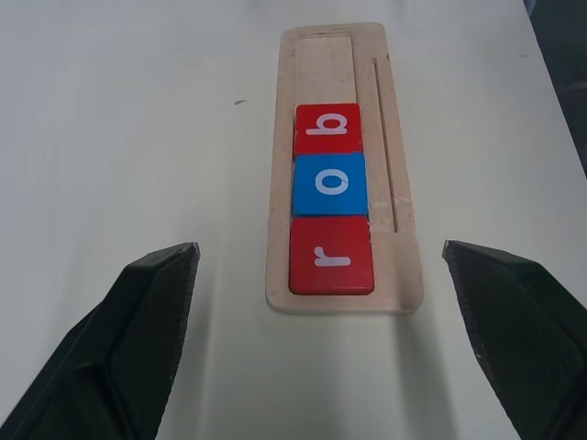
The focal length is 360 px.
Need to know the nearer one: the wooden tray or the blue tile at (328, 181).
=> The blue tile
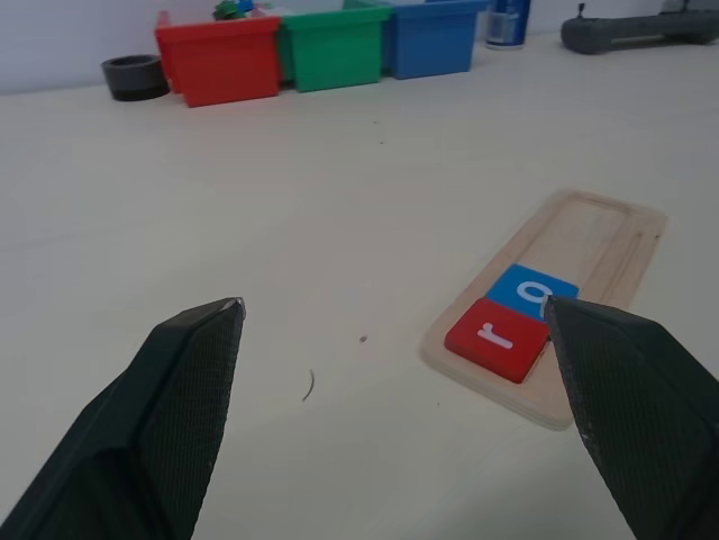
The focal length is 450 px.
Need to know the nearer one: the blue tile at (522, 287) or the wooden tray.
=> The blue tile
